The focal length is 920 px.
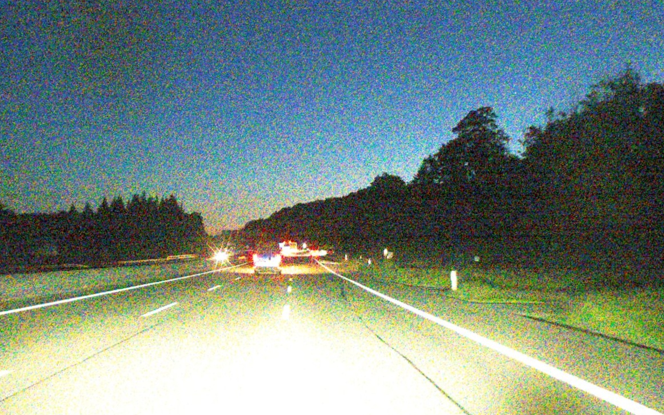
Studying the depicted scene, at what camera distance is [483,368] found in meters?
13.4

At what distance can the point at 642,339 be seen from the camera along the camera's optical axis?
61.3ft

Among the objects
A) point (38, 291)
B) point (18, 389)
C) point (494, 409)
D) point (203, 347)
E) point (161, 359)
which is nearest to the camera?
point (494, 409)

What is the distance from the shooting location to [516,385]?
38.0ft

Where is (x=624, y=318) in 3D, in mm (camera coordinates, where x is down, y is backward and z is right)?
(2396, -20927, 6591)

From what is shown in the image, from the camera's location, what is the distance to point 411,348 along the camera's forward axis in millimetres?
16137

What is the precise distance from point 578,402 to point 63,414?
5536 millimetres

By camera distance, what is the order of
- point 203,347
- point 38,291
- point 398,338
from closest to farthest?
point 203,347
point 398,338
point 38,291

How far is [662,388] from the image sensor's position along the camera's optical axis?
37.8 feet

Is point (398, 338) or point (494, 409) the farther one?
point (398, 338)

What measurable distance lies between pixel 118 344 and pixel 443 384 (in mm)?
6680

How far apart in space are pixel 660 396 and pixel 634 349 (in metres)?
6.00

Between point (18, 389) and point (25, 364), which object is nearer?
point (18, 389)

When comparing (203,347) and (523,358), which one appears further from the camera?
(203,347)

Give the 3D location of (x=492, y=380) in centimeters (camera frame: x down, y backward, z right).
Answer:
(219, -1220, 213)

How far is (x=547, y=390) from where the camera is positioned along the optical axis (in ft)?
36.5

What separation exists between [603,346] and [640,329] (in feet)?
10.1

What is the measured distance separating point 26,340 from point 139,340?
2.05 meters

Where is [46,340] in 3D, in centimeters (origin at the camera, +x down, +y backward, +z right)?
(231, -1649, -519)

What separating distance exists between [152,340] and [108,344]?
0.96 meters

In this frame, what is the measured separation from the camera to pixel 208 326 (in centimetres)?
2053

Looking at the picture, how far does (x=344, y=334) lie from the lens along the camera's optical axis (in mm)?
19128

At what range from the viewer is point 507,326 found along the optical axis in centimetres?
2194
